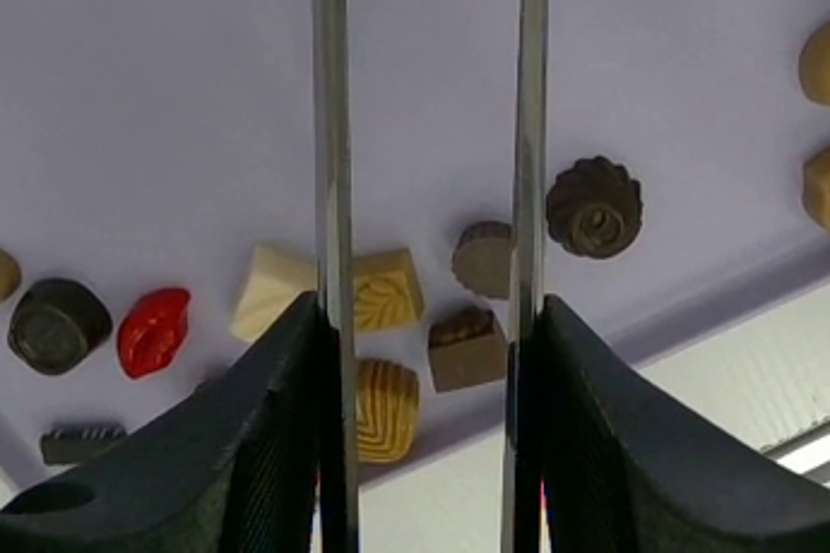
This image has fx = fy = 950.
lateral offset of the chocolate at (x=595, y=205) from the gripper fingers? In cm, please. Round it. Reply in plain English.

In the left-right direction, the chocolate at (x=595, y=205) is displaced from the claw by 4 cm to the right.

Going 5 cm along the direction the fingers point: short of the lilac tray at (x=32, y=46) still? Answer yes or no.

yes

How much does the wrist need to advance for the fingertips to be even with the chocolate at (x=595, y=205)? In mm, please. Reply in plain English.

The approach-axis offset between the TCP and the chocolate at (x=595, y=205) is 85 mm.

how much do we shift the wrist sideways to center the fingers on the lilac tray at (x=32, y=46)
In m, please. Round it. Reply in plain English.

The side-to-side move that centers the gripper on the lilac tray at (x=32, y=46) is 0.11 m to the left.

